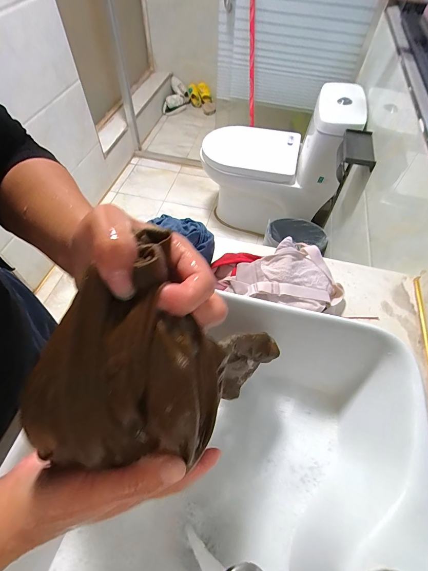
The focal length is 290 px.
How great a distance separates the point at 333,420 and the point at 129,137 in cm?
186.1

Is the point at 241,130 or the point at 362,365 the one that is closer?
the point at 362,365

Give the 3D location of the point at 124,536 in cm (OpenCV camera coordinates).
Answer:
(-9.2, 25.9, 30.1)

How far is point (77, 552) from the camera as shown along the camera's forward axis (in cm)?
29.0

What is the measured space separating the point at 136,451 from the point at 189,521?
0.206 meters

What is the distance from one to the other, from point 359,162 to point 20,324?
983 mm

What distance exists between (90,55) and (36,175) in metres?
1.636

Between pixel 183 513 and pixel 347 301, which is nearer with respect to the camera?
pixel 183 513

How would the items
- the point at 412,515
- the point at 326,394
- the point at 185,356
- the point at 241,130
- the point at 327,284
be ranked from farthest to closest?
the point at 241,130 > the point at 327,284 > the point at 326,394 > the point at 412,515 > the point at 185,356

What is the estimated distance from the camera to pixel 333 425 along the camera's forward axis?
36.3cm

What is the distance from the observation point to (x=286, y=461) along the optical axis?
1.113ft

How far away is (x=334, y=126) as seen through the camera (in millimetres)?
1025

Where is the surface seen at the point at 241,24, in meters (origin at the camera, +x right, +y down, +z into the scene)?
(0.105, -0.996, 1.111)

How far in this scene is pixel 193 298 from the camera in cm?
15.7

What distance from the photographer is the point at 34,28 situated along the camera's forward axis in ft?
3.381

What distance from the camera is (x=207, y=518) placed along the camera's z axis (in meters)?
0.310

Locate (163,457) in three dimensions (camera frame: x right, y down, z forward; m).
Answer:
(-0.030, 0.102, 0.174)

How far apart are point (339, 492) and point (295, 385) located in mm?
119

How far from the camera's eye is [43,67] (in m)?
1.107

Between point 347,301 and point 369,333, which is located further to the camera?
point 347,301

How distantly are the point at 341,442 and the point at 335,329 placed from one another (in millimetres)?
137

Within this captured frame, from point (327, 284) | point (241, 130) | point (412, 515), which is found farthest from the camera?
point (241, 130)

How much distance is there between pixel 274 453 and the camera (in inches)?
13.49
